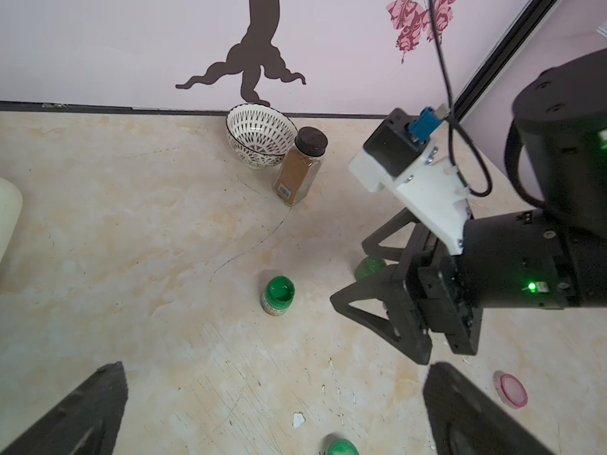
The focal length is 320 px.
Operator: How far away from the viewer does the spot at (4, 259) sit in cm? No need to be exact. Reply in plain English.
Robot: It's about 29 centimetres away.
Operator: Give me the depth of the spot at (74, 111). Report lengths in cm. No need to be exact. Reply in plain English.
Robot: Around 46 centimetres.
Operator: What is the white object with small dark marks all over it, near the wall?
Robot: It is a small round bowl or basket with a dotted pattern.
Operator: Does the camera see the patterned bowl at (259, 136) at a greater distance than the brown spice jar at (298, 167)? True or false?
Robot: True
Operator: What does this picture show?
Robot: It shows a robot arm with a black gripper over a pale marbled surface that has a few small containers and caps on it.
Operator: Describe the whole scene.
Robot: A dark robot arm with a gripper reaches in from the right over a cream, marbled tabletop, and two dark finger tips show at the bottom edge. On the table are a patterned white bowl, a jar with a dark lid, some small green-topped items and a pinkish round object. Behind it is a pale wall decorated with a brown tree trunk and pink shapes.
